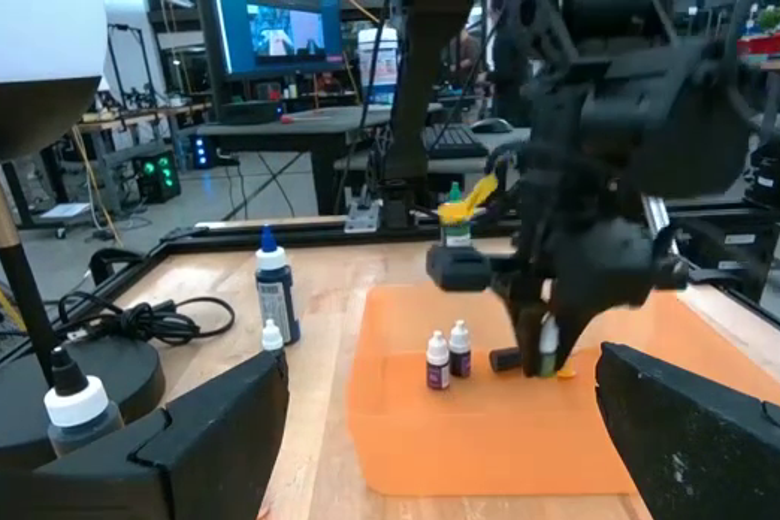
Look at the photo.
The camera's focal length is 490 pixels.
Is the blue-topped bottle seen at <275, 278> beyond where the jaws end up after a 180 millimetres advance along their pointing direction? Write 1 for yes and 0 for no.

1

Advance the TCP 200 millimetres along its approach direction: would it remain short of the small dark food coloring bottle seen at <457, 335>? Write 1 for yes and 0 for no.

1

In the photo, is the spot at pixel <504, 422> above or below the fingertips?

The spot at pixel <504, 422> appears below the fingertips in the photo.

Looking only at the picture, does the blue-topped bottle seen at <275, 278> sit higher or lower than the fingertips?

The blue-topped bottle seen at <275, 278> is higher in the picture.

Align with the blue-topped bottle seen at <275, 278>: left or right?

Left!

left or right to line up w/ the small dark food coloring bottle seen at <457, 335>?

Right, that's it.

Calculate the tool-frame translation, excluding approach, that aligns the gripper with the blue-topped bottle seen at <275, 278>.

In the end effector's frame, pointing the fingers straight at the blue-topped bottle seen at <275, 278> calls for a shift of 122 millimetres left and 103 millimetres down.

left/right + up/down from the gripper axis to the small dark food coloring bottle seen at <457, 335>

It's 43 millimetres right and 133 millimetres down in the gripper's frame.

